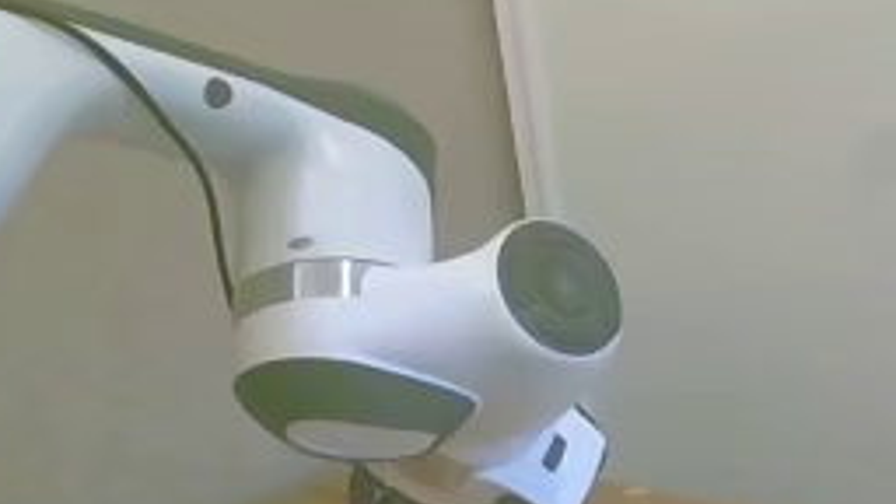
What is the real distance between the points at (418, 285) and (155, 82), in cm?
14.2
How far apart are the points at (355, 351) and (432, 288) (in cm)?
4.4
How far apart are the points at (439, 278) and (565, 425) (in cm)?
17.7
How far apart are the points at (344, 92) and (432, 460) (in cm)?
19.5
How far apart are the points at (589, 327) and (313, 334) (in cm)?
12.4
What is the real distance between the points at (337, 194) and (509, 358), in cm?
11.3
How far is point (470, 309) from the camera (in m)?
0.62
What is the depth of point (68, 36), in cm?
55.3
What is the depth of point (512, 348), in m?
0.62
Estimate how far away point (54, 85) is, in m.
0.53
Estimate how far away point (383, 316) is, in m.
0.62
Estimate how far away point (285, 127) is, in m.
0.65
